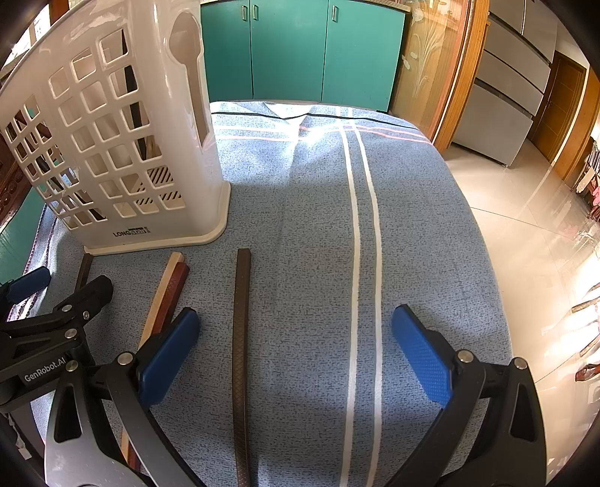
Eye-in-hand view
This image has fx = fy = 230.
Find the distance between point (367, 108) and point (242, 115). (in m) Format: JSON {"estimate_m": 1.291}
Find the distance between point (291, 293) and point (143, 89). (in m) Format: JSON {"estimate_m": 0.118}
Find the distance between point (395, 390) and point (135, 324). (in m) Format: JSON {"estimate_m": 0.145}
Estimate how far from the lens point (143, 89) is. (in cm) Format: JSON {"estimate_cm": 5.9}
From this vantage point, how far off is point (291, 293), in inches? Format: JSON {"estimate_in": 4.6}
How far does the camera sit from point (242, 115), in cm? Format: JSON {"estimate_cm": 21.0}
